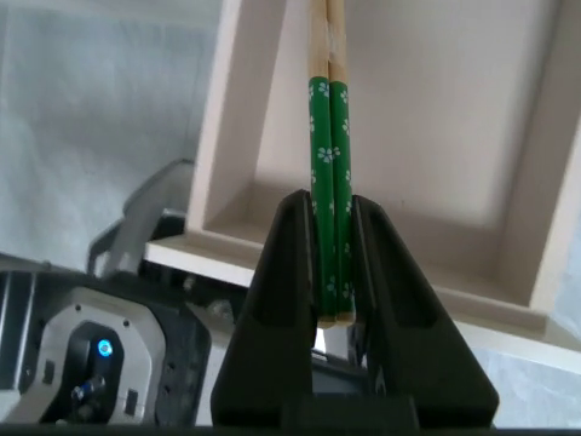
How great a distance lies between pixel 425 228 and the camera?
0.48m

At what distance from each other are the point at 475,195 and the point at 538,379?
523 millimetres

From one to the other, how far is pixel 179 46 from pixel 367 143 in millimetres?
595

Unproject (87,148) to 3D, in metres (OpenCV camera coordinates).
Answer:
(-0.507, -0.175, 1.000)

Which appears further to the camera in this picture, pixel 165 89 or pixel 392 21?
pixel 165 89

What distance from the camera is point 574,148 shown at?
320 mm

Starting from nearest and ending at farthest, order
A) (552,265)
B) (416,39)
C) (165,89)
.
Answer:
(552,265), (416,39), (165,89)

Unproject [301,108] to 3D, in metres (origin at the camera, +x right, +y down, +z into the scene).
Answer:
(0.015, -0.138, 0.498)

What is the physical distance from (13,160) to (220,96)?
970 mm

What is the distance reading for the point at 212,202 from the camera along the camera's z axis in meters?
0.41

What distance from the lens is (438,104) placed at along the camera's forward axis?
461 mm

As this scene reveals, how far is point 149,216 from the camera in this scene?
719mm

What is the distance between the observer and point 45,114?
39.95 inches

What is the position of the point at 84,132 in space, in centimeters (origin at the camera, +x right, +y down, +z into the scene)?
(-51.3, -21.3, 99.4)

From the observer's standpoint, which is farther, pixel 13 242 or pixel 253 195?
pixel 13 242

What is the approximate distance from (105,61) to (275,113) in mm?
645

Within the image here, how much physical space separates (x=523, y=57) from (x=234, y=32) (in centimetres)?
32.2

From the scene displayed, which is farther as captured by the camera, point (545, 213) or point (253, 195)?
point (253, 195)

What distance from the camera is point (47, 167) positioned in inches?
41.22

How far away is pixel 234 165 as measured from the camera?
0.44 metres

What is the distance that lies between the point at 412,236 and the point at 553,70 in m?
0.23

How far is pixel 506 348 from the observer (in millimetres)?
308

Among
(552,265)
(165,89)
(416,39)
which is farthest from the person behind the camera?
(165,89)
